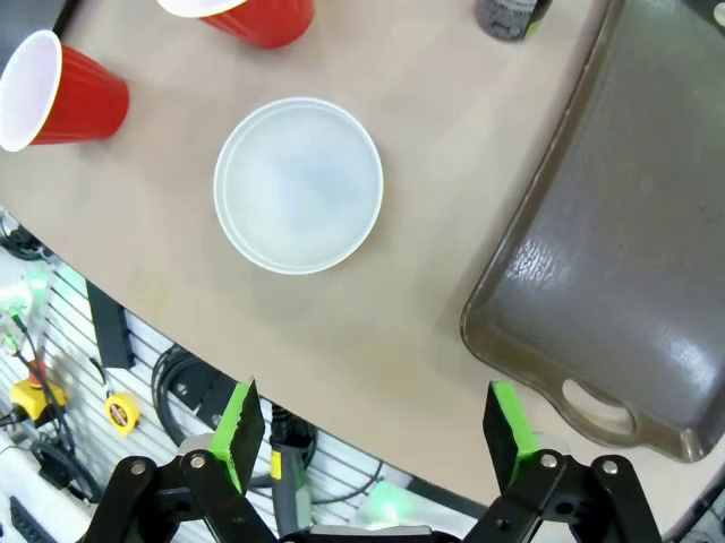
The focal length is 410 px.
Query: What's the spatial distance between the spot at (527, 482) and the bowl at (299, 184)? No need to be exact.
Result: 25 centimetres
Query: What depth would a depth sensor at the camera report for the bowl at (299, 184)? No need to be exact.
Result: 29 centimetres
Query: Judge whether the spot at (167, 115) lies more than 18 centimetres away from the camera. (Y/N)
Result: Y
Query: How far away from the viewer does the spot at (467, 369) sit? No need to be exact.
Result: 30 centimetres
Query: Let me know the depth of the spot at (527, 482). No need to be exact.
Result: 9 centimetres
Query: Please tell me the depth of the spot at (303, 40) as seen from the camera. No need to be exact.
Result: 28 centimetres
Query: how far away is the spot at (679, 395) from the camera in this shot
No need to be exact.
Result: 28 centimetres
